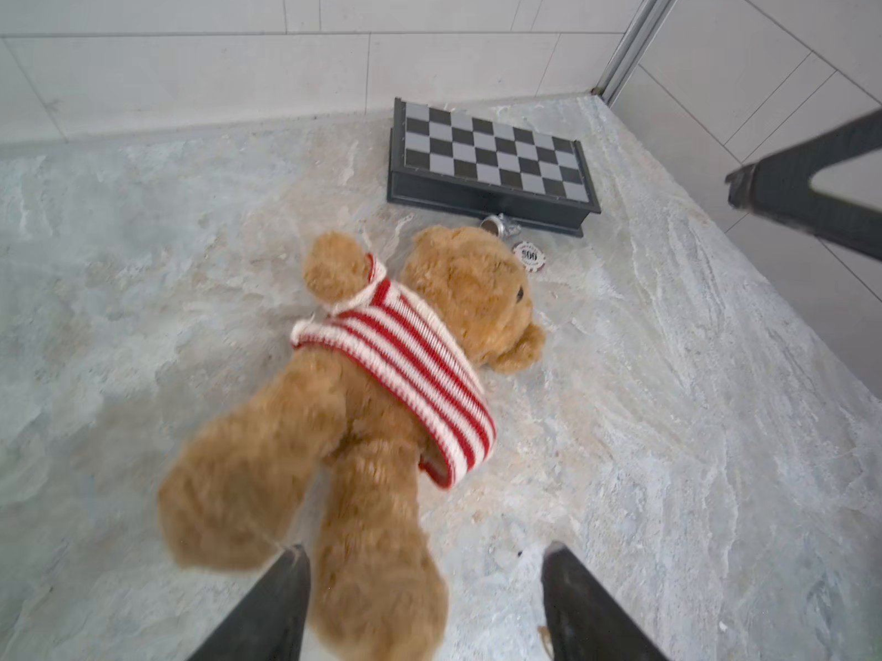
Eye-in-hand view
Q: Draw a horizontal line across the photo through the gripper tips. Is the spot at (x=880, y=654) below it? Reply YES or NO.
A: YES.
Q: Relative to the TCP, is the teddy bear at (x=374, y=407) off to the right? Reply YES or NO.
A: NO
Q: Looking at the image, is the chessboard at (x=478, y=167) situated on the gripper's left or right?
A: Confirmed: right.
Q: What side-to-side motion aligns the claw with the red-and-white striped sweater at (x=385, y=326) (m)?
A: Just about 0.023 metres to the left.
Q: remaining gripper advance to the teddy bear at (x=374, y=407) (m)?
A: Roughly 0.124 metres ahead of the tips.
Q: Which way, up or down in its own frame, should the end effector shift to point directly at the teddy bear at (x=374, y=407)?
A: Move down.
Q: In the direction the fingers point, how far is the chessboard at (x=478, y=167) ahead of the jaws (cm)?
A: Approximately 40.5 centimetres.
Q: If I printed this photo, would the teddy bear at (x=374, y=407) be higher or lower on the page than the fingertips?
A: In the photo, the teddy bear at (x=374, y=407) appears higher than the fingertips.
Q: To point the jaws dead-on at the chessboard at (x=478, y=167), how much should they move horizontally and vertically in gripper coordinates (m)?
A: You'd move 0.066 metres to the right and 0.072 metres up.
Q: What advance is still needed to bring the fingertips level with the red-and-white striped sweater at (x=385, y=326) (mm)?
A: About 160 millimetres along the axis.
